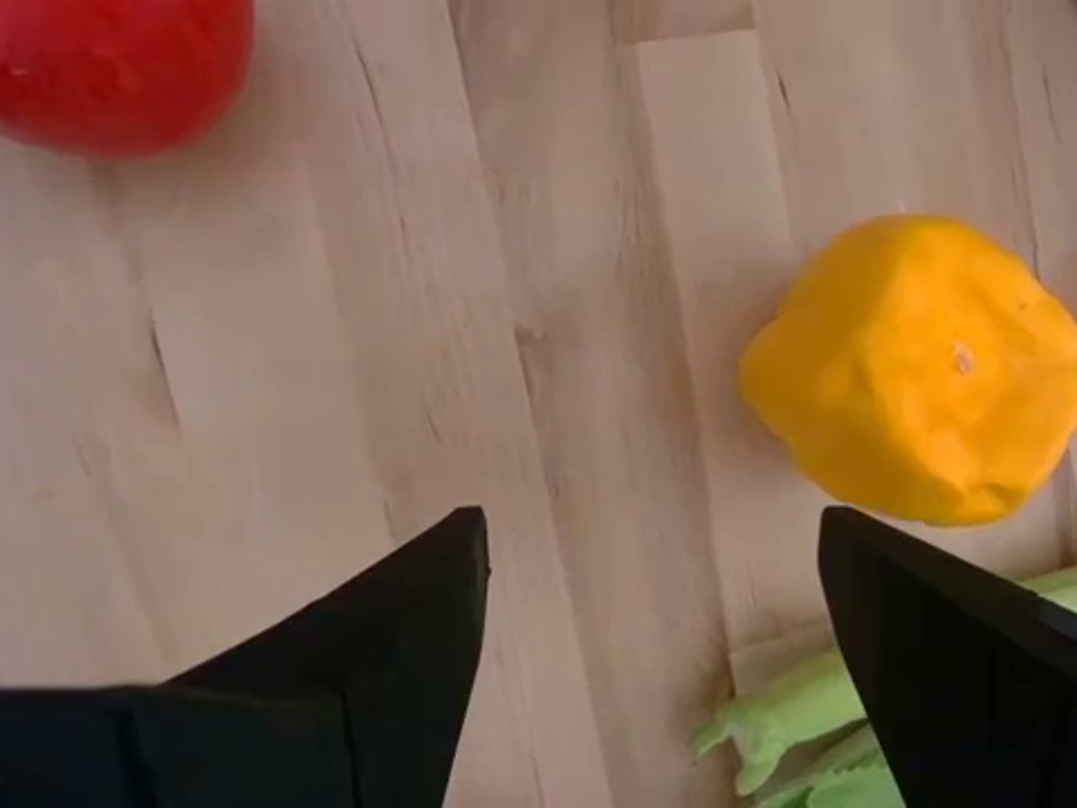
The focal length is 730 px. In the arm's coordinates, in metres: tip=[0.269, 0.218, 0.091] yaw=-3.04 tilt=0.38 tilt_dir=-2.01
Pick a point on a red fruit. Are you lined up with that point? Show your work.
Red fruit: at (99, 77)
Spot straight below the gripper: (560, 459)
Error right in the picture ≈ -0.098 m
Error up in the picture ≈ 0.080 m
Picture right, in the arm's axes = (cos(yaw), sin(yaw)) = (cos(-3.04), sin(-3.04)) = (-0.995, -0.101)
Picture up, in the arm's axes = (-sin(yaw), cos(yaw)) = (0.101, -0.995)
Move = error right * picture right + error up * picture up = -0.098 * (-0.995, -0.101) + 0.080 * (0.101, -0.995) = (0.106, -0.070) m
Target = tip + move = (0.269, 0.218) + (0.106, -0.070) = (0.375, 0.148) m
Length of the move = sqrt(0.106^2 + (-0.070)^2) = 0.127 m
Lined up (within 0.02 m)? 0.127 >= 0.02, so no
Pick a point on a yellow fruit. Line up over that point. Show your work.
Yellow fruit: at (918, 384)
Spot straight below the gripper: (560, 459)
Error right in the picture ≈ 0.068 m
Error up in the picture ≈ 0.022 m
Picture right, in the arm's axes = (cos(yaw), sin(yaw)) = (cos(-3.04), sin(-3.04)) = (-0.995, -0.101)
Picture up, in the arm's axes = (-sin(yaw), cos(yaw)) = (0.101, -0.995)
Move = error right * picture right + error up * picture up = 0.068 * (-0.995, -0.101) + 0.022 * (0.101, -0.995) = (-0.065, -0.029) m
Target = tip + move = (0.269, 0.218) + (-0.065, -0.029) = (0.204, 0.189) m
Length of the move = sqrt((-0.065)^2 + (-0.029)^2) = 0.071 m
Lined up to begin with (within 0.02 m)? 0.071 >= 0.02, so no
